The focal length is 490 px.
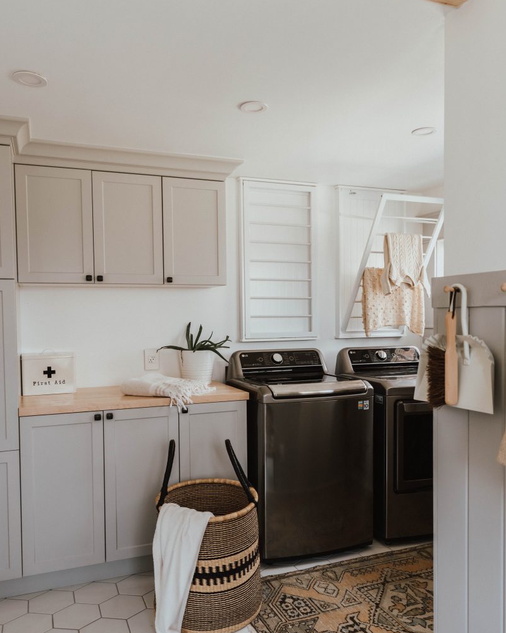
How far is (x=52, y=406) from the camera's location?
2440 mm

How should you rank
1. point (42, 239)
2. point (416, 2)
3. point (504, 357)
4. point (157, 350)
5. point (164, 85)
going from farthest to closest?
point (157, 350) → point (42, 239) → point (164, 85) → point (416, 2) → point (504, 357)

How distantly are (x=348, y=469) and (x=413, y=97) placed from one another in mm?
1960

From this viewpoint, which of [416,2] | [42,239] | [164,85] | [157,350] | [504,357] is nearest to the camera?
[504,357]

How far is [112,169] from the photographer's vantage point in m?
2.82

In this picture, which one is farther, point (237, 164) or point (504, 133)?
point (237, 164)

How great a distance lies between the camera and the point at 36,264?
2.67 m

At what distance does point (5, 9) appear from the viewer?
1513 millimetres

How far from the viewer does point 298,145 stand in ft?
9.12

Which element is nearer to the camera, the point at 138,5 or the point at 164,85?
the point at 138,5

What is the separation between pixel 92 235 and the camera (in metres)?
2.78

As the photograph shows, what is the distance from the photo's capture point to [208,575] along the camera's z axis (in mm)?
2092

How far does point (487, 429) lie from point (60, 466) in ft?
6.53

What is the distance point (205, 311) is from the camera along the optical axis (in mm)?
3338

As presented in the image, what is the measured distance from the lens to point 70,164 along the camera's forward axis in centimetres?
274

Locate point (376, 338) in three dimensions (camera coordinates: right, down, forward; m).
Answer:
(0.97, 0.17, 3.86)

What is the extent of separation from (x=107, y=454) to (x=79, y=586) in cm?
68

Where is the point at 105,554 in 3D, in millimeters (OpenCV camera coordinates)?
(-759, 1224, 2508)

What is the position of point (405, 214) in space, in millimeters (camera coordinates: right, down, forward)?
(1197, -803, 3835)

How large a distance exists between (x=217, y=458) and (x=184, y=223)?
4.60 feet

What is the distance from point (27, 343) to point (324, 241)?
7.08ft

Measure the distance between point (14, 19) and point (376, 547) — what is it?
307cm

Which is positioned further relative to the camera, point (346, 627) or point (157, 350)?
point (157, 350)
